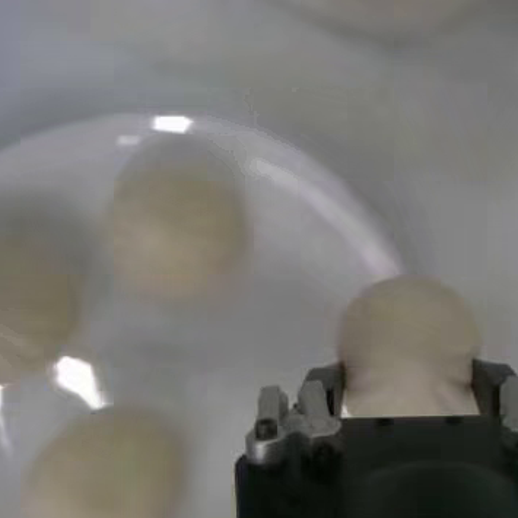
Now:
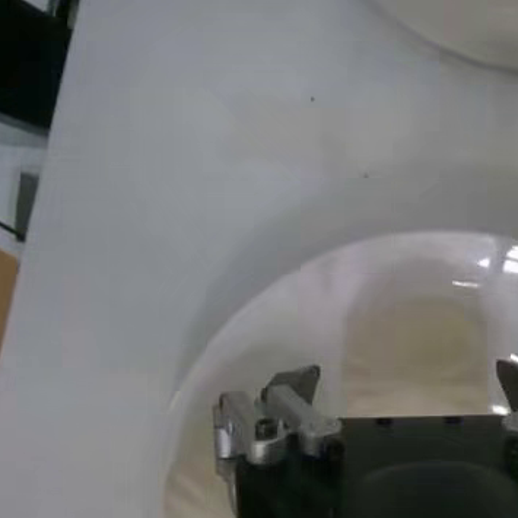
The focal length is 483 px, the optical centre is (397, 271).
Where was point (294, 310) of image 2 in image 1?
[63, 170]
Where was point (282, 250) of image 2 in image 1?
[65, 121]
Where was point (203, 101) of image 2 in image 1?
out of view
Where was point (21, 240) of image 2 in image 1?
out of view
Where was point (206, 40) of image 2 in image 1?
out of view
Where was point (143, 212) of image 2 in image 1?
out of view
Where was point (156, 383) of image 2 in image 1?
out of view
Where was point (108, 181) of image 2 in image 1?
out of view
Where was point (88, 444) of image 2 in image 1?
out of view
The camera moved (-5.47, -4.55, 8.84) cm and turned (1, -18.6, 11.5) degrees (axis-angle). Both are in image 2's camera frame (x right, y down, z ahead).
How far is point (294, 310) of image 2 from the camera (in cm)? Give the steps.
Match in image 1: (63, 170)
Lens distortion: small
Corrected for the turn = (63, 170) rotated by (-1, 18.6, -11.5) degrees = (248, 237)
Disparity in y = 237 − 310 = -73 px
Pixels from centre = 237 − 271 = -34 px
Depth = (focal length × move down − pixels from centre × move ahead) ÷ disparity = (483 × (-4.55) − (-34) × 8.84) ÷ (-73) = (-2197.65 − (-300.56)) ÷ (-73) = -1897.09 ÷ (-73) = 26.0 cm
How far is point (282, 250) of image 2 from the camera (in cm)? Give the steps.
Match in image 1: (65, 121)
Lens distortion: small
Corrected for the turn = (65, 121) rotated by (-1, 18.6, -11.5) degrees = (242, 196)
Disparity in y = 196 − 250 = -54 px
Pixels from centre = 196 − 271 = -75 px
Depth = (focal length × move down − pixels from centre × move ahead) ÷ disparity = (483 × (-4.55) − (-75) × 8.84) ÷ (-54) = (-2197.65 − (-663)) ÷ (-54) = -1534.65 ÷ (-54) = 28.4 cm
